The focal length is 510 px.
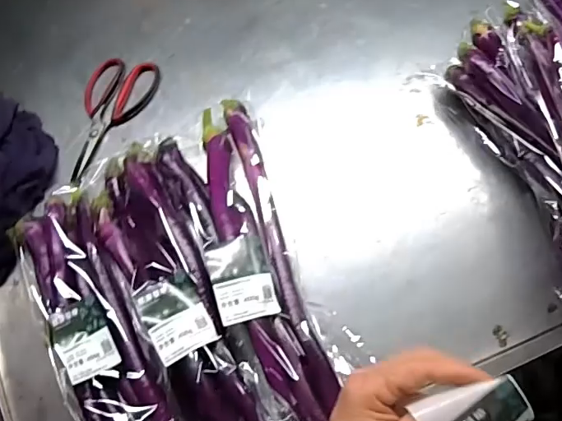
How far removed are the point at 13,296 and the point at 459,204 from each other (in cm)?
56.4

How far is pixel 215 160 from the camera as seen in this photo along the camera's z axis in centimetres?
56.0

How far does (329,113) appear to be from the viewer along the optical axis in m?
0.61

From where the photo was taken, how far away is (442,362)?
279mm

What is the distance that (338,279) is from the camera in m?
0.54

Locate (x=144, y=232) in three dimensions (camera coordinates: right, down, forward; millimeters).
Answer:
(-145, 19, 525)

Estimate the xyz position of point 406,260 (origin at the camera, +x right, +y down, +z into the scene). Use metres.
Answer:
(0.138, 0.054, 0.546)

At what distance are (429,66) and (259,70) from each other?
0.22 m

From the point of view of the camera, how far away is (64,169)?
618mm

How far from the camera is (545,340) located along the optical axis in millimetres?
493

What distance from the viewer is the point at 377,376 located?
282mm

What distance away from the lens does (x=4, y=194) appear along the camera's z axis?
1.867ft

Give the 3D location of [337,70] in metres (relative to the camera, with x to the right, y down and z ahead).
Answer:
(0.066, -0.183, 0.637)

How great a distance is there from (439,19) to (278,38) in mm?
225

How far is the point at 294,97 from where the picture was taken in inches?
24.61
